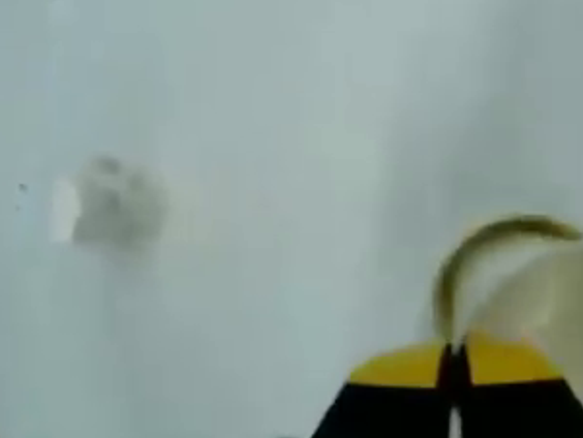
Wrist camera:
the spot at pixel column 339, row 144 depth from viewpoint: 10.0 inches
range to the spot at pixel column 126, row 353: 13.5 inches
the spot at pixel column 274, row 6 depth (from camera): 10.3 inches
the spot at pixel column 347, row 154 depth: 10.0 inches
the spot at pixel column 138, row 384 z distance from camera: 13.5 inches
